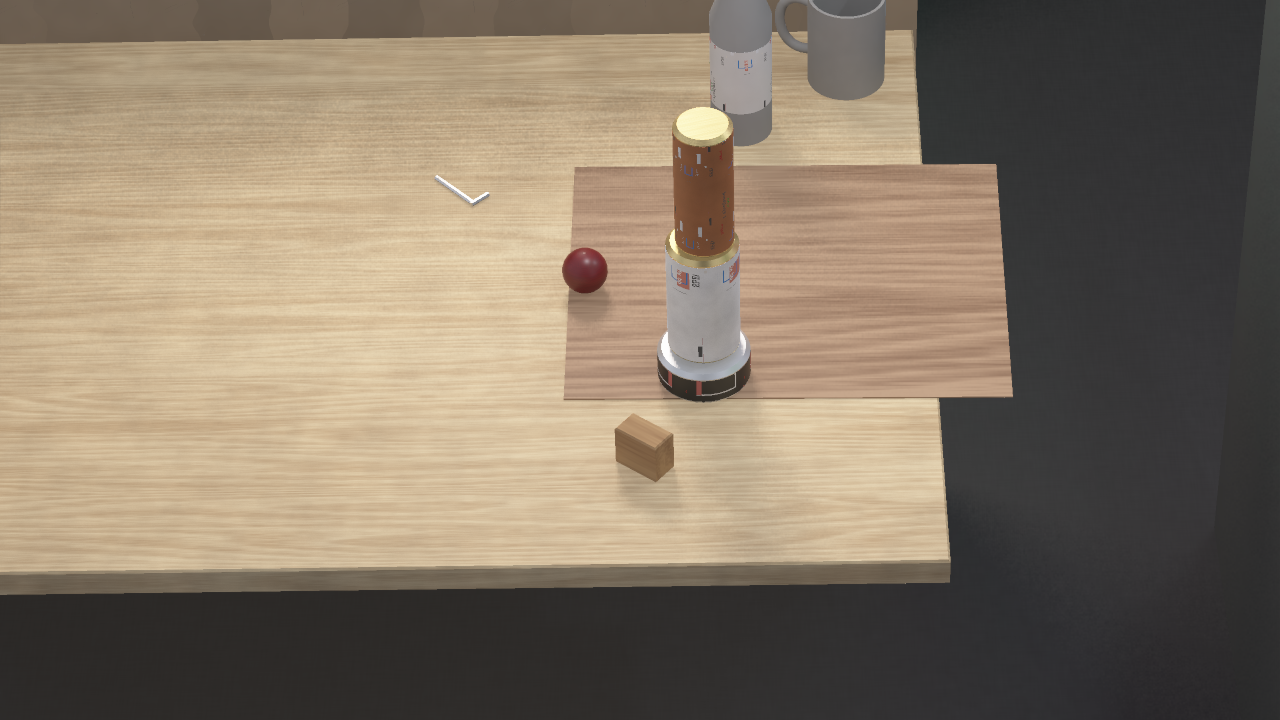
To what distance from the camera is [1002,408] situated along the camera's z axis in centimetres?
474.7

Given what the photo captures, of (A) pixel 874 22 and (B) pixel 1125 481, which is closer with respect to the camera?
(A) pixel 874 22

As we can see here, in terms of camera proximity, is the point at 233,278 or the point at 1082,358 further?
the point at 1082,358

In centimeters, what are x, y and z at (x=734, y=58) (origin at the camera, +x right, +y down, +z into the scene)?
(9.0, -28.8, 390.7)

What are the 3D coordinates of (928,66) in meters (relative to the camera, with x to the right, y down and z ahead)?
(0.368, -0.375, 5.223)

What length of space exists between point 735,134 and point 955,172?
217mm

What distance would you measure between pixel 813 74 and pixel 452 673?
0.842 meters

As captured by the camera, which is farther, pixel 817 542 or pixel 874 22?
pixel 874 22

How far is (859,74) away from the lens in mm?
4008

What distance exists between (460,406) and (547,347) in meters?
0.110

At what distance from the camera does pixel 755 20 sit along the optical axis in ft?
12.745

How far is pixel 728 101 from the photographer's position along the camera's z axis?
394.5cm

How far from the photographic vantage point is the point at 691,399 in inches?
145.70

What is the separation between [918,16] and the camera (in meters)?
5.301

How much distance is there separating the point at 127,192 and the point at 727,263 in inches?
26.17

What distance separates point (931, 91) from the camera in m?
5.185

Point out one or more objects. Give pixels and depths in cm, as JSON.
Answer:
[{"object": "block", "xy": [644, 447], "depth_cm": 361.3}, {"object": "can", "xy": [702, 302], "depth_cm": 363.9}]

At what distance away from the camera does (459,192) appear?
3930 mm
